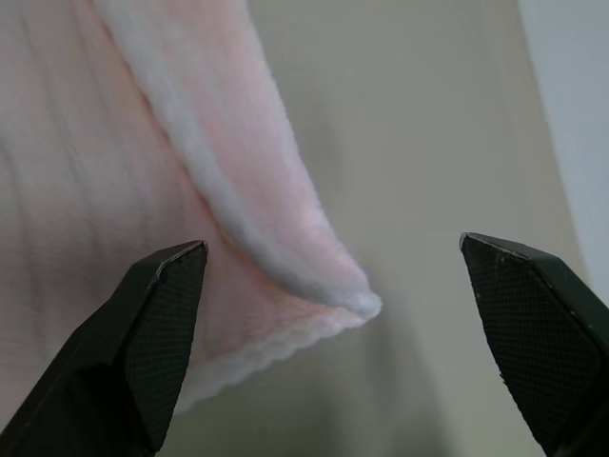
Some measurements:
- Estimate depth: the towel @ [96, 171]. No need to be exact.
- 100 millimetres
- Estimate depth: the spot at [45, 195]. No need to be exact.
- 92 millimetres
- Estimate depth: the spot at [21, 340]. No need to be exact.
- 84 millimetres
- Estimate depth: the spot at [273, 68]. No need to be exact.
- 161 millimetres
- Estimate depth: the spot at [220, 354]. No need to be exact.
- 94 millimetres
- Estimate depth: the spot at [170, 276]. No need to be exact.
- 75 millimetres
